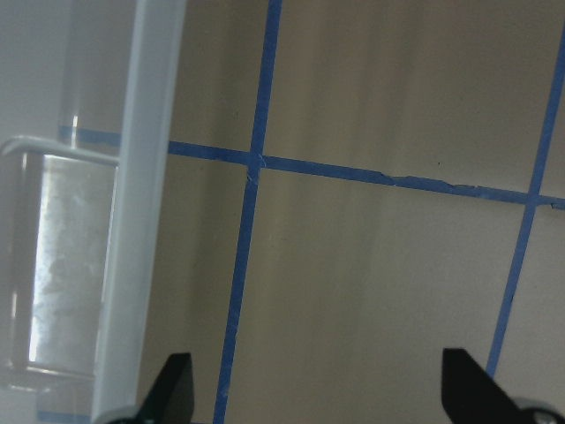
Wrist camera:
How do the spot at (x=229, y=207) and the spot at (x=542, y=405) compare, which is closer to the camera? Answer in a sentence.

The nearer one is the spot at (x=229, y=207).

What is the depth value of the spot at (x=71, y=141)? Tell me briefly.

Around 31.0cm.

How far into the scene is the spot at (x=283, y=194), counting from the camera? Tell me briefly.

Maybe 33.1cm.

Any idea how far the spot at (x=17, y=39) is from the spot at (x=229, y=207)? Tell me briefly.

approx 19.6cm

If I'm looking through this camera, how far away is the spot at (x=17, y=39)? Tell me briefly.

About 29.5cm.

